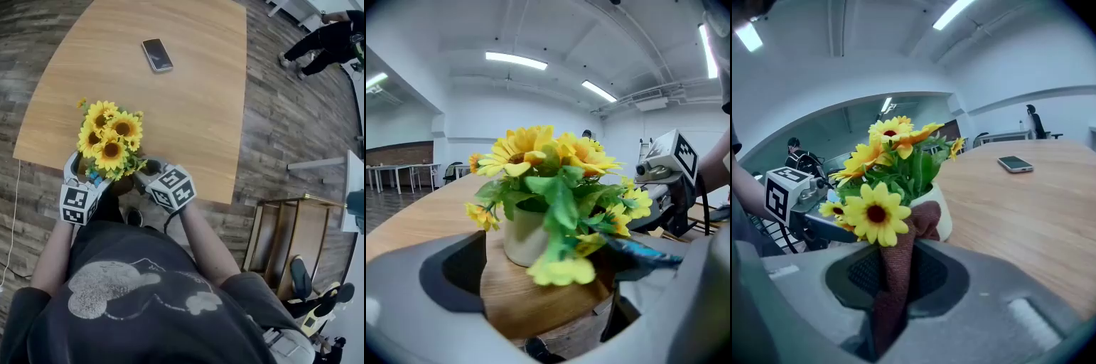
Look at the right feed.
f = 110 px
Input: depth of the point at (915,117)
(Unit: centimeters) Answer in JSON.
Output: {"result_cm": 468.9}
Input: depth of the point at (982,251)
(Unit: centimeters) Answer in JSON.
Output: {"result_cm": 11.2}
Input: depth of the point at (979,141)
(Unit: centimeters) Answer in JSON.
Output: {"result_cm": 263.8}
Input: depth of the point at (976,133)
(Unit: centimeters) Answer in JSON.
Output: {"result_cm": 289.9}
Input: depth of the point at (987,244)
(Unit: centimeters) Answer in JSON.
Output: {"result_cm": 11.7}
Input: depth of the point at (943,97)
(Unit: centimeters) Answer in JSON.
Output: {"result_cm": 308.7}
